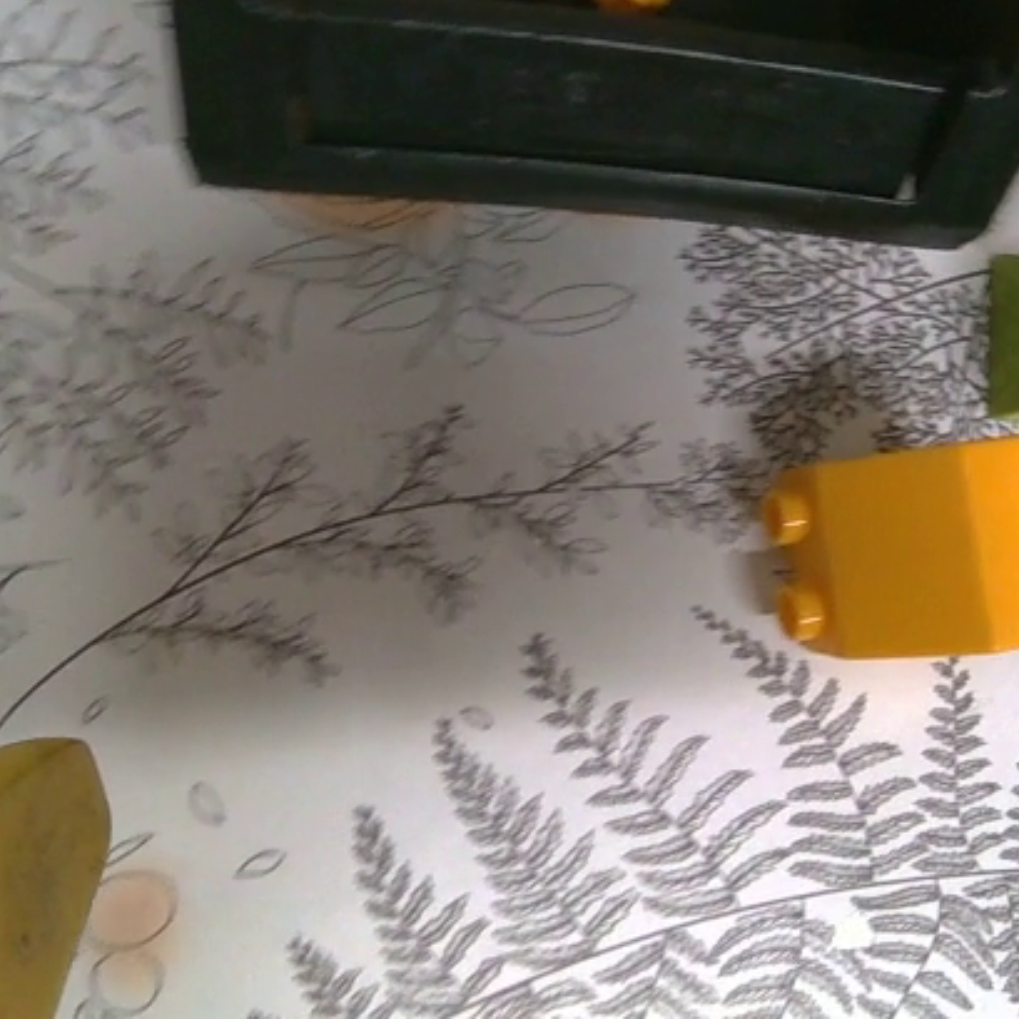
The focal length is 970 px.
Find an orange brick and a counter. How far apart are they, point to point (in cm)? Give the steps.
Orange brick: at (918, 544), depth ≈ 14.7 cm
Counter: at (250, 569), depth ≈ 15.3 cm
Gap across the image ≈ 10.3 cm
Depth gap = 15.3 − 14.7 = 0.6 cm
Total distance = √(gap across the image² + depth gap²) = √(10.3² + 0.6²) = 10.3 cm
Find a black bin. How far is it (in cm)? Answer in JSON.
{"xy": [574, 98], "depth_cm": 13.2}
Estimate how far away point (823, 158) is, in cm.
14.1
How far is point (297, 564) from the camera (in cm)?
15.4
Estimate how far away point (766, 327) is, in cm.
17.5
